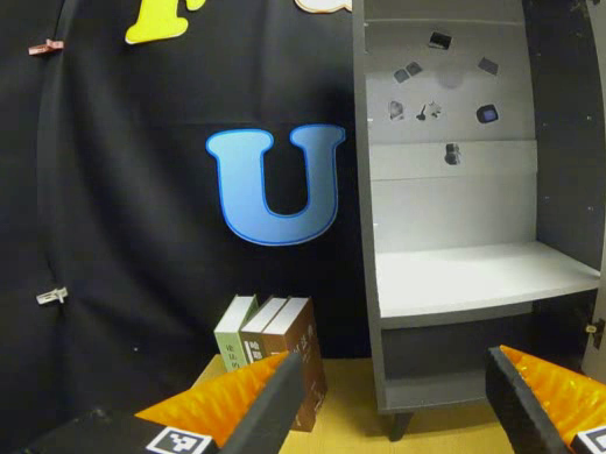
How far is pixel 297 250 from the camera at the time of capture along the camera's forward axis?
0.893 meters

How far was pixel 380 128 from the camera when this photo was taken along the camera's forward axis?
27.68 inches

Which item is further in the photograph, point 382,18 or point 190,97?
point 190,97

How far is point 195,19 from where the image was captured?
786mm

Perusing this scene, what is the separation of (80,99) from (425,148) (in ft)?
2.855

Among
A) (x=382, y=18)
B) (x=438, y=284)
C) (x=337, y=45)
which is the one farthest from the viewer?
(x=337, y=45)

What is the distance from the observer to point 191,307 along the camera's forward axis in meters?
0.927

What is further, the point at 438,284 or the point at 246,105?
the point at 246,105

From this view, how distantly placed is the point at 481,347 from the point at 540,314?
0.174 meters

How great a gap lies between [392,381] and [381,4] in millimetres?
832

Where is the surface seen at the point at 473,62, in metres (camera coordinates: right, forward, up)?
(0.344, 0.642, 0.388)

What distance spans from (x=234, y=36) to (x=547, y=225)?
2.854ft

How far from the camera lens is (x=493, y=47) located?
626mm

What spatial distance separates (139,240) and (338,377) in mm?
596

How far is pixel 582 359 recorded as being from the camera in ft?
1.518

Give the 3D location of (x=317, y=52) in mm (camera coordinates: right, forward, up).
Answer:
(18, 800, 466)

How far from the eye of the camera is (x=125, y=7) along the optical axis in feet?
2.540

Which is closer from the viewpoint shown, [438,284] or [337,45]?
[438,284]

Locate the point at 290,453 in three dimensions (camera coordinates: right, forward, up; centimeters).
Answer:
(-5.1, 55.3, -45.8)

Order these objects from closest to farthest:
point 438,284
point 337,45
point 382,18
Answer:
1. point 438,284
2. point 382,18
3. point 337,45

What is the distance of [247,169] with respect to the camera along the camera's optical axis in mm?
859

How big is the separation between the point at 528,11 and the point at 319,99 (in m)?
0.537

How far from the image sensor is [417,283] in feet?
1.812
